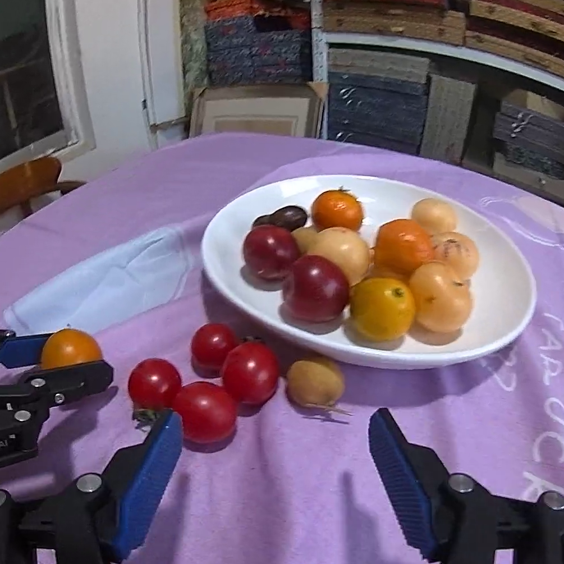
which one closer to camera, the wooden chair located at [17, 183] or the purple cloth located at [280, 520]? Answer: The purple cloth.
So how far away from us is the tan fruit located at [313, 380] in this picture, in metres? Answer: Approximately 0.170 m.
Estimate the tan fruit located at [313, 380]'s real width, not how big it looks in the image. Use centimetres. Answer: Approximately 3.0 cm.
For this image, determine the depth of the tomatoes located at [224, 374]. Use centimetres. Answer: Approximately 17.5 cm.
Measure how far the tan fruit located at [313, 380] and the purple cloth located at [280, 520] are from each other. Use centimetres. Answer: Approximately 7.0 cm.
